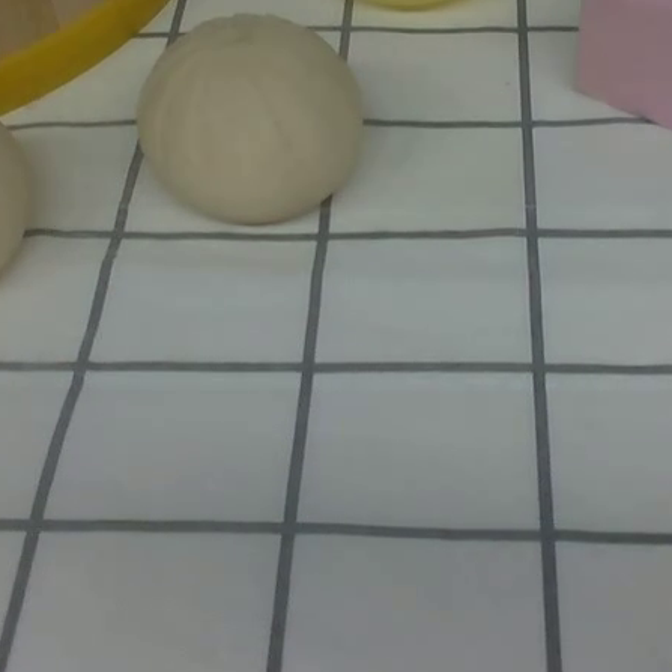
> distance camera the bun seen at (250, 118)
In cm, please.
Roughly 30.1 cm from the viewpoint.
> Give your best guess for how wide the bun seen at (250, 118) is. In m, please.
That'd be about 0.051 m.
